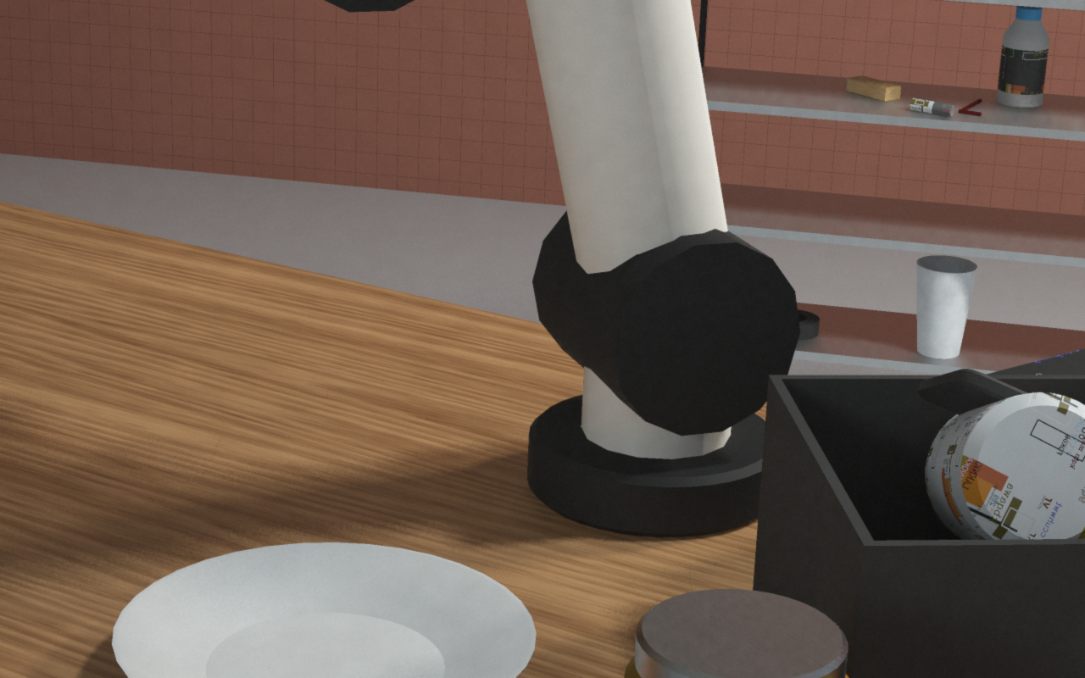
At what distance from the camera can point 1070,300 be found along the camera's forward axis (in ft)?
12.889

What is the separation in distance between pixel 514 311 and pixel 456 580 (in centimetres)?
266.8

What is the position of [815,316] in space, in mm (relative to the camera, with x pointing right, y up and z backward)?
(337, 28, -2758)

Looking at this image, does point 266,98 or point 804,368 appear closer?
point 804,368

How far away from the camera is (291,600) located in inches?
43.11

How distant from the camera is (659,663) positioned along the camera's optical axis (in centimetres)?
78.3

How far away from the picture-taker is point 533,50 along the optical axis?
14.094 feet

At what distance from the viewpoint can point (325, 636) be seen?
106.8cm

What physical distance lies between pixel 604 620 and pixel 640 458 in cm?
13.3

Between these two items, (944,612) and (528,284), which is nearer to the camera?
(944,612)

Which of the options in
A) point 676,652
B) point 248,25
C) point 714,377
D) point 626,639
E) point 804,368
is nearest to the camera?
point 676,652

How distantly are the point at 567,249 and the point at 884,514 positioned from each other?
234mm

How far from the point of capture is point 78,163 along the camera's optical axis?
4.544 m

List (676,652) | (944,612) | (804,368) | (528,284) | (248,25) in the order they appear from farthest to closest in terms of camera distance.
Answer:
(248,25) > (528,284) > (804,368) > (944,612) > (676,652)

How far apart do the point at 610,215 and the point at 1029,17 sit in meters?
1.582

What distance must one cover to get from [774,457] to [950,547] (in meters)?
0.181

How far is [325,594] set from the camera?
43.33 inches

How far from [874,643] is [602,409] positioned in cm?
32.6

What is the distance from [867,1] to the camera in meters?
4.134

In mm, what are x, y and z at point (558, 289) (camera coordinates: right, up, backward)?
(9, 27, -1227)

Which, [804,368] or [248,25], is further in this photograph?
[248,25]

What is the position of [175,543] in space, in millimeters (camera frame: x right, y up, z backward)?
(-192, -107, -1170)

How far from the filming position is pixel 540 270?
1.251m
